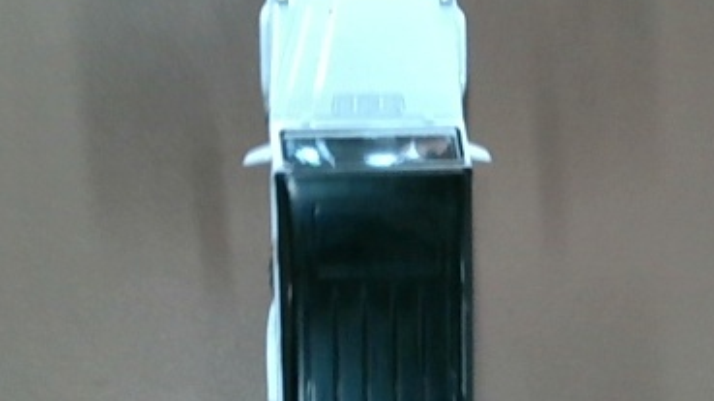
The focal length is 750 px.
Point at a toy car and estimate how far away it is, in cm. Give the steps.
Location: (368, 150)
Edges: (274, 227), (471, 237)
Apparent size = √((471 − 274)² + (237 − 227)²) = 197 px
True size ≈ 4.0 cm
Distance = focal length × true size / apparent size = 750 × 4.0 / 197 = 15.2 cm
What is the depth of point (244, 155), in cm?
20.2
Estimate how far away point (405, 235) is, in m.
0.15
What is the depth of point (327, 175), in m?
0.15
